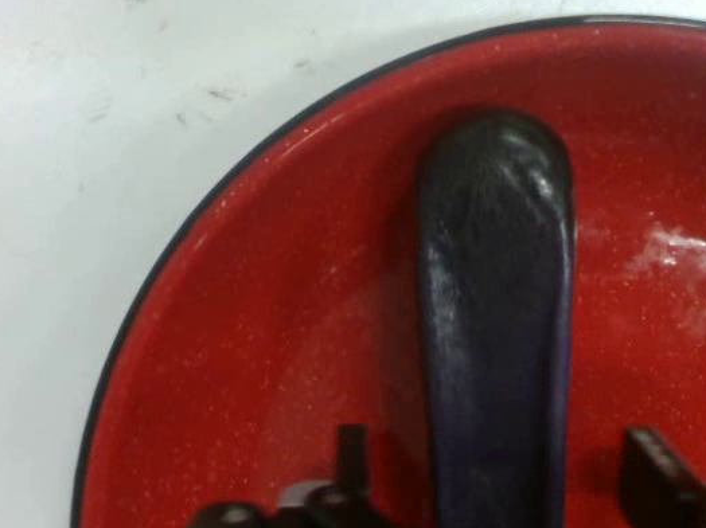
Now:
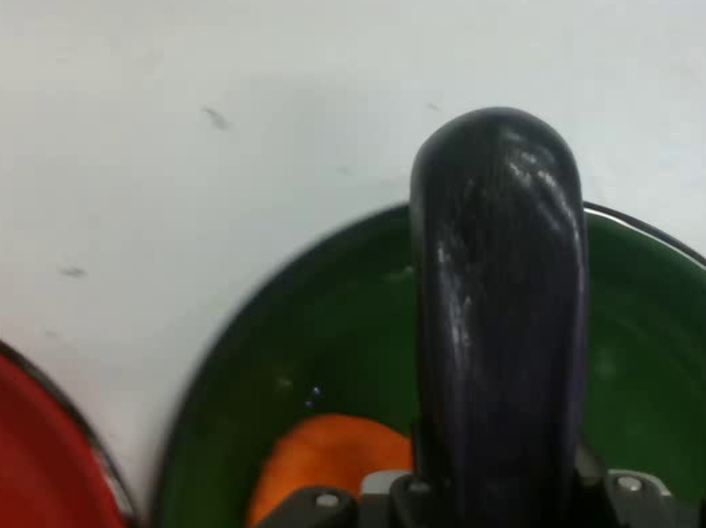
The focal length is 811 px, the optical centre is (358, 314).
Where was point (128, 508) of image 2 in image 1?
out of view
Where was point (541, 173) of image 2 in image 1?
moved
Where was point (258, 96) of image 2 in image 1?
out of view
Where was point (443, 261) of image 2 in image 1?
moved
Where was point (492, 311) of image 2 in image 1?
moved
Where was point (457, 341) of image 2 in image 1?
moved
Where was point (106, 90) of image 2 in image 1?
out of view
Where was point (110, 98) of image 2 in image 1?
out of view
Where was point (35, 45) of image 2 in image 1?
out of view
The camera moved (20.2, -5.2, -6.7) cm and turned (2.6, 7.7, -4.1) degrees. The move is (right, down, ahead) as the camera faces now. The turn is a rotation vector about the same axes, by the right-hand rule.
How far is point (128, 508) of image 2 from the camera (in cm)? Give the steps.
Match in image 1: out of view, so can't triangulate
Estimated depth ≈ 27.6 cm
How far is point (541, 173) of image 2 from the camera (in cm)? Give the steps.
Match in image 1: it moved, so can't triangulate
Estimated depth ≈ 14.6 cm
